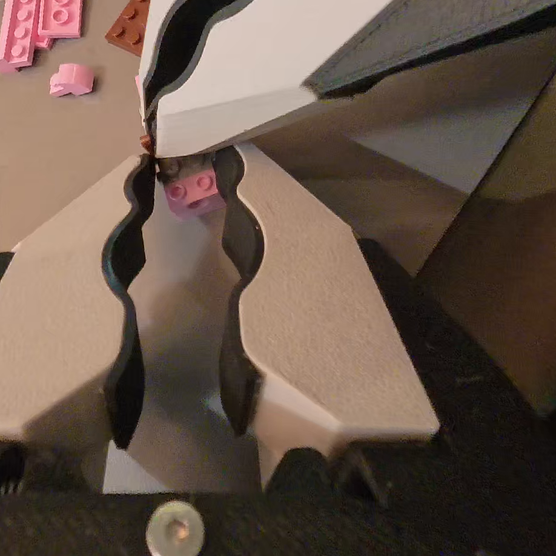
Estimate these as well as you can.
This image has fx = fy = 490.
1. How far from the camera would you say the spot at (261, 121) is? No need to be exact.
9 cm
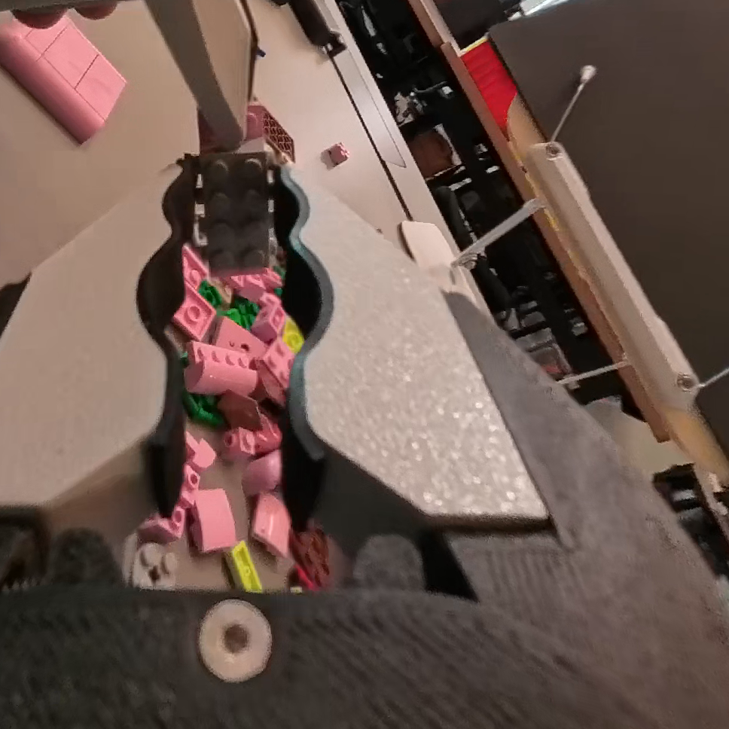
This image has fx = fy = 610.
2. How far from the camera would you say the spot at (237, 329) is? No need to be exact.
24 cm
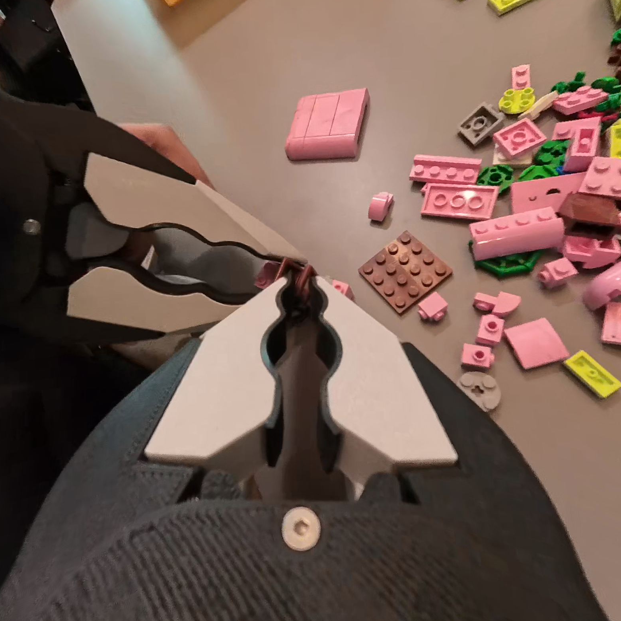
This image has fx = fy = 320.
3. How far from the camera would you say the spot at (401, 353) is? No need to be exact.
9 cm
